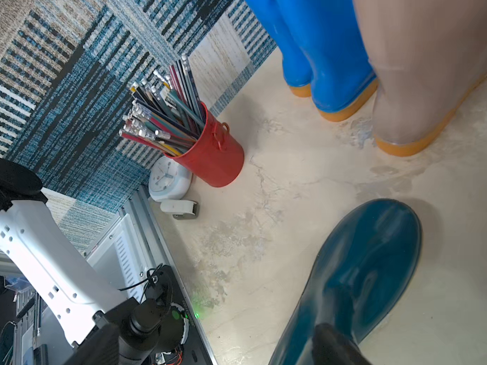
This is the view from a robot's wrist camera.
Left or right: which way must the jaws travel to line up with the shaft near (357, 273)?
Right
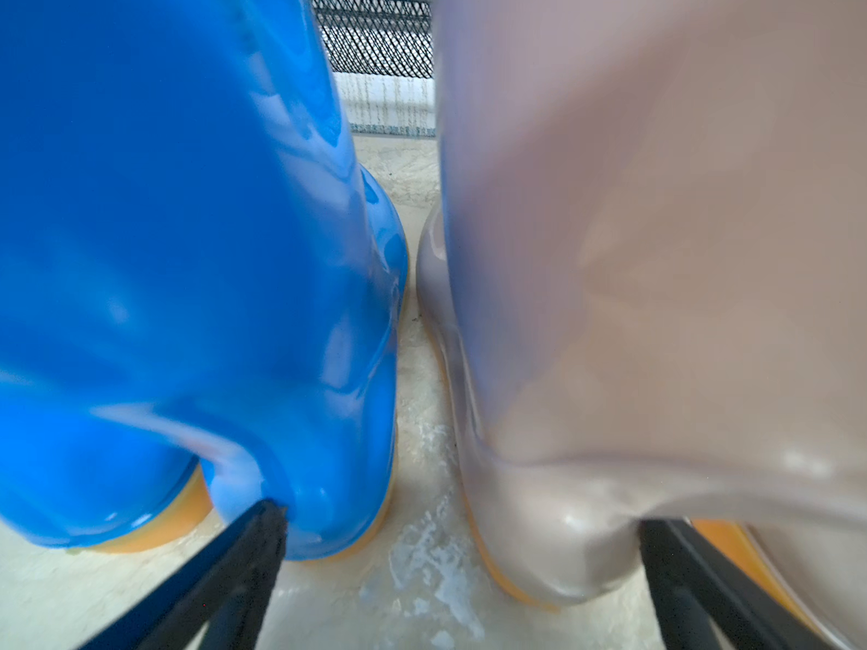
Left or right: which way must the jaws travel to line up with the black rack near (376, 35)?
Left
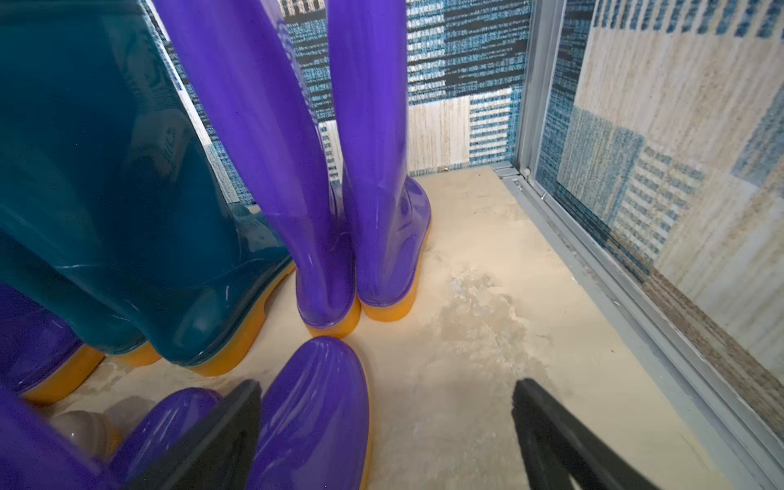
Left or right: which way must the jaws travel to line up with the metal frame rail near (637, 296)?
Right
